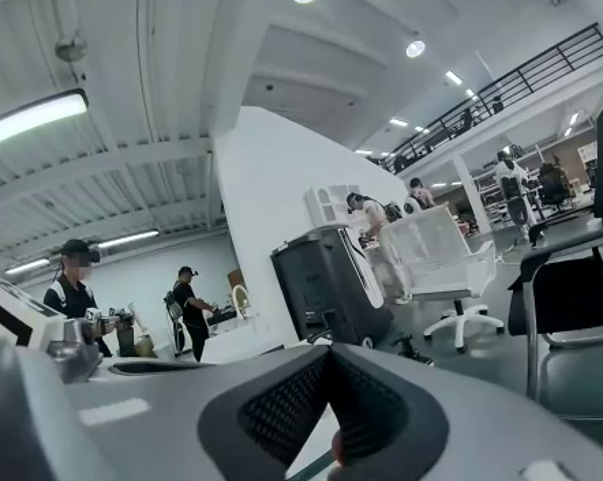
* **point (424,326) range from camera:** 1.37m
* **camera-to-point (217,205) distance:** 3.64m
* **point (463,119) observed depth:** 3.85m
* **camera depth of point (300,218):** 2.94m
* **depth at point (273,168):** 2.93m
* **point-to-point distance point (273,168)–point (371,117):** 4.76m
